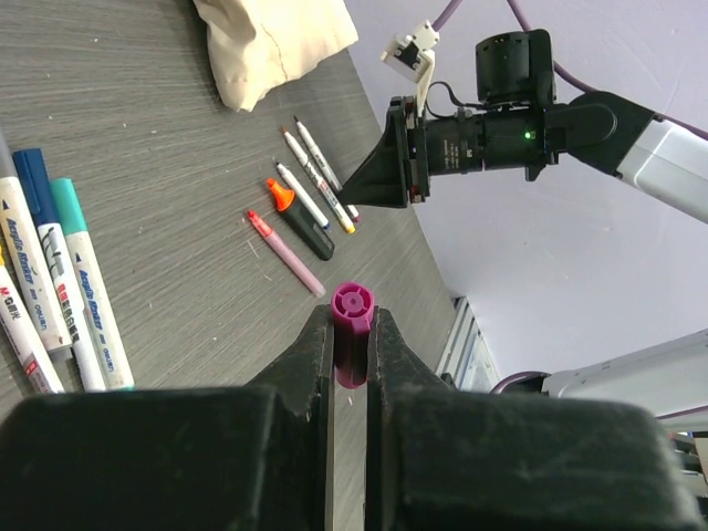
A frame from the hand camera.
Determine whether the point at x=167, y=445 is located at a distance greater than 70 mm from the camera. No.
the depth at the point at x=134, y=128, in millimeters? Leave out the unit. 287
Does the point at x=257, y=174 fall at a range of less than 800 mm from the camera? Yes.
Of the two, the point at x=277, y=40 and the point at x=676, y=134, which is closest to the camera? point at x=676, y=134
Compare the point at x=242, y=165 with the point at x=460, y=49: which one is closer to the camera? point at x=242, y=165
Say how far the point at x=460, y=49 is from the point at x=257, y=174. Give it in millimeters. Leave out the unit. 418
